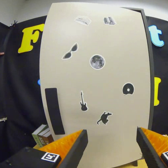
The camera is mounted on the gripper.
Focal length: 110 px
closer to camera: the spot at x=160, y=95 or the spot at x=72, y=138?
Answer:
The spot at x=72, y=138 is closer to the camera.
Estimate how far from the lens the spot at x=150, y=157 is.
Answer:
About 66 mm.
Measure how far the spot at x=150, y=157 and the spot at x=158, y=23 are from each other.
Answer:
Just about 1408 mm.
